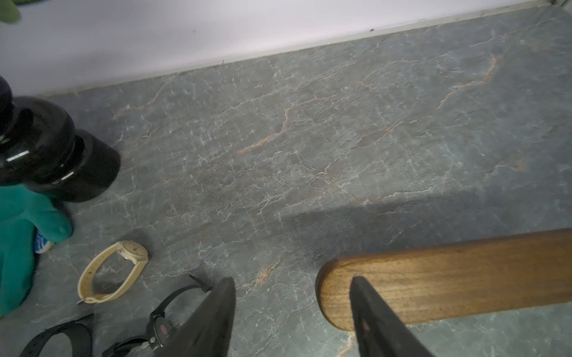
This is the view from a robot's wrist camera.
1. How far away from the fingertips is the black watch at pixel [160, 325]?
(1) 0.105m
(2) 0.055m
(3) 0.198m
(3)
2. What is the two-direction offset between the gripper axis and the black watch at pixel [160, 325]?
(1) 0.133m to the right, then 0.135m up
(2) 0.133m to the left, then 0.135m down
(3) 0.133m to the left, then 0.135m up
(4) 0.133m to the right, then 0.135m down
(2)
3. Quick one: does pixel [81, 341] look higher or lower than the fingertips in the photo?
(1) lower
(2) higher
(1)
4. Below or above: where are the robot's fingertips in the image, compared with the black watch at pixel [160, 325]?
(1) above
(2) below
(1)
